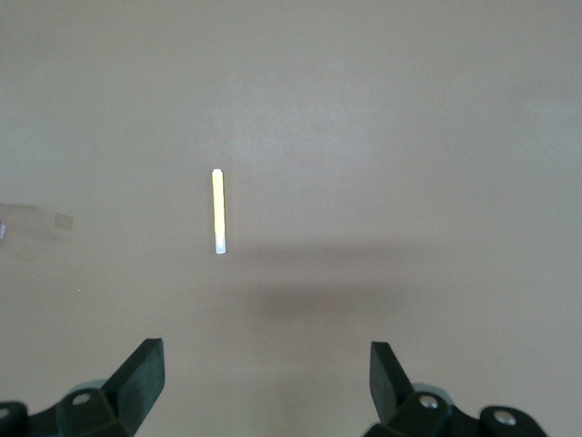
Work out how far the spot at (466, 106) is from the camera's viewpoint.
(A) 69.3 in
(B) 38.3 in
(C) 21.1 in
C

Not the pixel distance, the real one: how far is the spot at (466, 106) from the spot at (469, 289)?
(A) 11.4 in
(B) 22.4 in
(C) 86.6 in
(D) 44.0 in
A

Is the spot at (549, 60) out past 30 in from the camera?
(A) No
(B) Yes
A

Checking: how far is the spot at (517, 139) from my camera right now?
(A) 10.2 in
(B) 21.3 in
B

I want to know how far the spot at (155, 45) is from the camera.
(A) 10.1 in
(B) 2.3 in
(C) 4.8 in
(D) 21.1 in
D

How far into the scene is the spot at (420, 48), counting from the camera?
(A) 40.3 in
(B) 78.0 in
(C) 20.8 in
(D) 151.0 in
C

